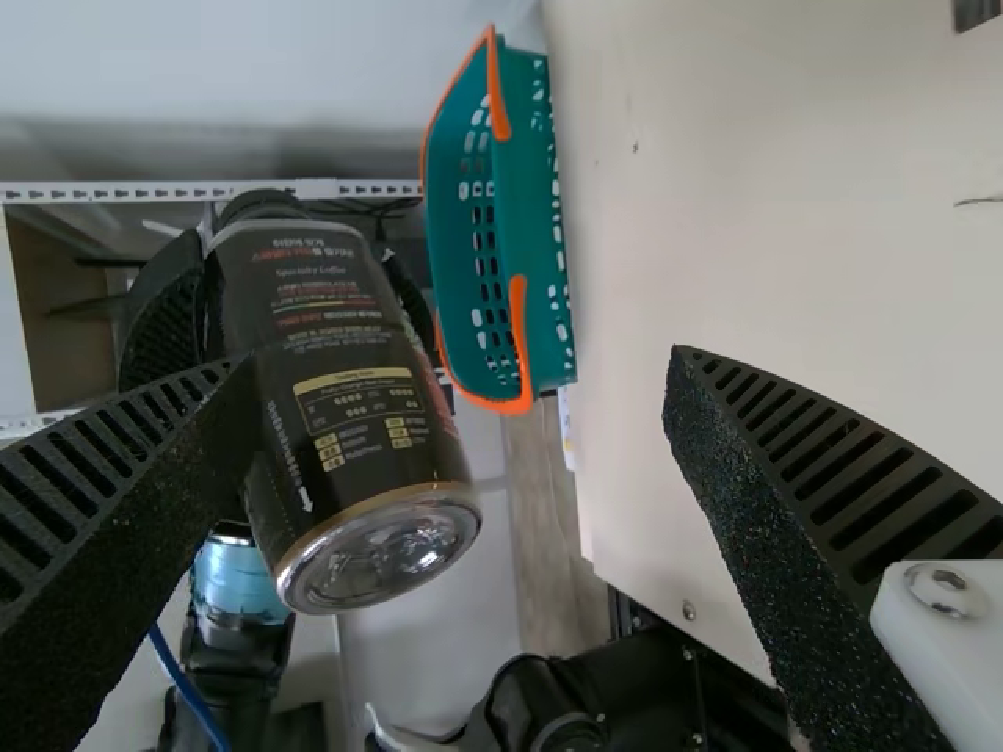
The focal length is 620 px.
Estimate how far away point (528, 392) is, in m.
0.588
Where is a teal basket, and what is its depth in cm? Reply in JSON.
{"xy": [510, 137], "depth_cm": 56.1}
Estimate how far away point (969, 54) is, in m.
0.250
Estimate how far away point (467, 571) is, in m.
2.979
